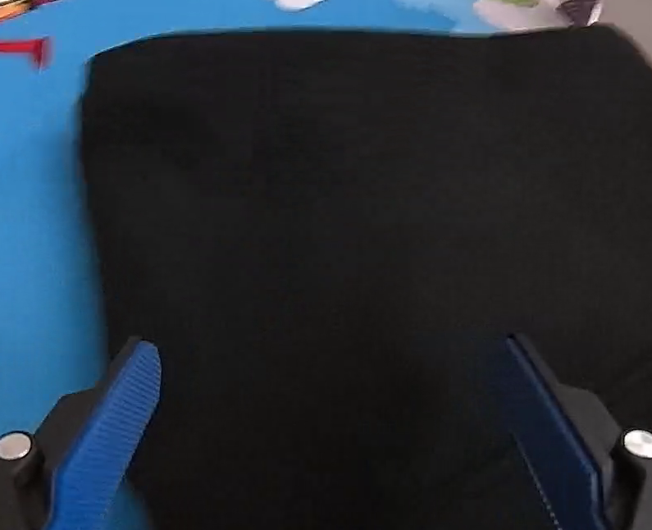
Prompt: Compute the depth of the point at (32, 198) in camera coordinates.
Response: ~22.7 cm.

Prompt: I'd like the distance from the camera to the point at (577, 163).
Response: ~19.2 cm.

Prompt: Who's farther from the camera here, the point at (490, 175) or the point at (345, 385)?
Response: The point at (490, 175).

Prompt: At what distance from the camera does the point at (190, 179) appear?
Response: ~18.6 cm.

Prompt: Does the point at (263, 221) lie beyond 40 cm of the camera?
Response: No.

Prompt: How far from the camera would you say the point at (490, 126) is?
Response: ~19.7 cm.

